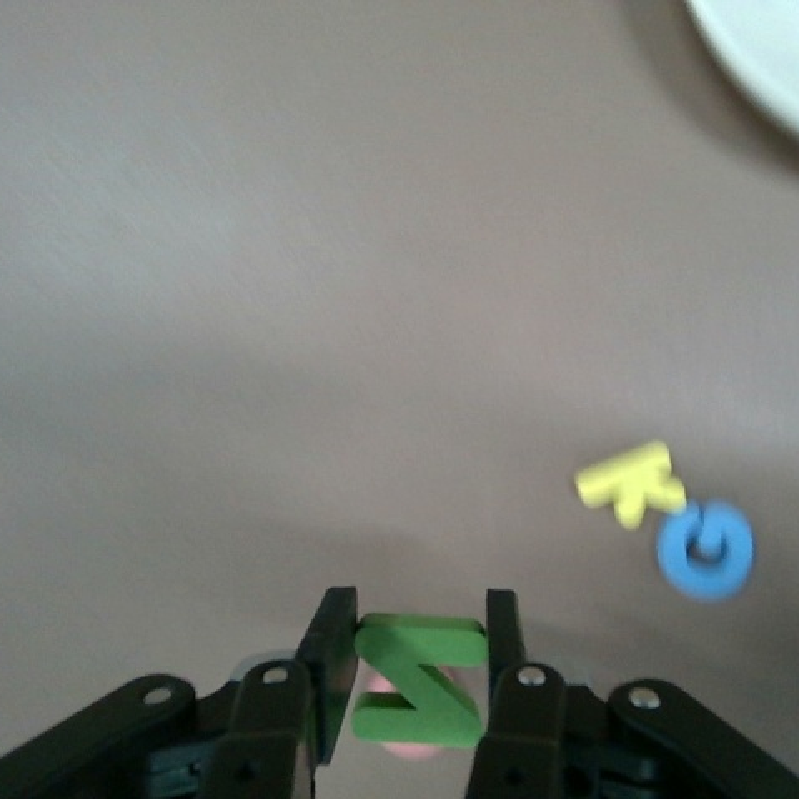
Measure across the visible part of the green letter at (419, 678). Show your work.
Real size ≈ 3.0 cm
Endpoints: (416, 744), (422, 616)
Size in pixels = sqrt((422 - 416)^2 + (744 - 616)^2) = 128 px
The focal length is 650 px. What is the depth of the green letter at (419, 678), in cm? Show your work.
Depth = focal length * real size / size in pixels = 650 * 3.0 / 128 = 15.2 cm
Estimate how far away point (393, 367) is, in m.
0.23
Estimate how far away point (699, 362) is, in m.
0.23
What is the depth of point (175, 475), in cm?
23.1
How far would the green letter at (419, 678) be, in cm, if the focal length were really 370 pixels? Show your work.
Depth = focal length * real size / size in pixels = 370 * 3.0 / 128 = 8.7 cm
